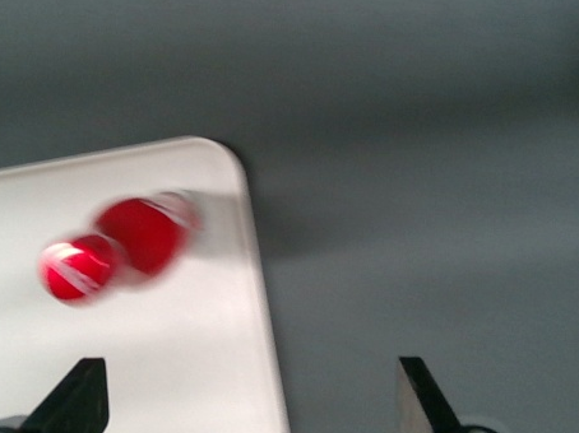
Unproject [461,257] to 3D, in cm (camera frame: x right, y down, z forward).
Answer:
(13.4, 3.2, 39.0)

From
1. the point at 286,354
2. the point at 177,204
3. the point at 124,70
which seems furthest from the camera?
the point at 286,354

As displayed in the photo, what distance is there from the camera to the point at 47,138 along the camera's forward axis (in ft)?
1.199

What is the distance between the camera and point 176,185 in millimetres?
372

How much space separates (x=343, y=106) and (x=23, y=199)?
255mm

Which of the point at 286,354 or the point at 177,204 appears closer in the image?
the point at 177,204

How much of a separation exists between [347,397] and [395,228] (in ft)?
0.458

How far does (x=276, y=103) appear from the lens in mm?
372

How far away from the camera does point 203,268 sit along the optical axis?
37.7 cm

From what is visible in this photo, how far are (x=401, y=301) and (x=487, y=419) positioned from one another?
12.0 cm

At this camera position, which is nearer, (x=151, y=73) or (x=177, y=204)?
(x=177, y=204)

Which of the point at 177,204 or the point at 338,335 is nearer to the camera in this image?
the point at 177,204

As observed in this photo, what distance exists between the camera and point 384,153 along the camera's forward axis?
380mm

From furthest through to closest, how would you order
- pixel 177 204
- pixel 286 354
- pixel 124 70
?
pixel 286 354 → pixel 124 70 → pixel 177 204

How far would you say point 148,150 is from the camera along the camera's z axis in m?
0.369

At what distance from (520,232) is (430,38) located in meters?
0.167

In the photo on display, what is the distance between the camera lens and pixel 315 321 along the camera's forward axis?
15.27 inches

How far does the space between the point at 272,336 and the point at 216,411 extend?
2.90 inches

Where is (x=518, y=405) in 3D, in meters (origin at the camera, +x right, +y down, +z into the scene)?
(0.184, 0.152, 0.402)

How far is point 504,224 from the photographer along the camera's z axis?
0.389 m

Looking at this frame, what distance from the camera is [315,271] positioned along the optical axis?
38.4cm

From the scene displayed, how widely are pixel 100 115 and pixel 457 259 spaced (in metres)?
0.297

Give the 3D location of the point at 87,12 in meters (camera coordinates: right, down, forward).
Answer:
(-0.153, -0.155, 0.360)
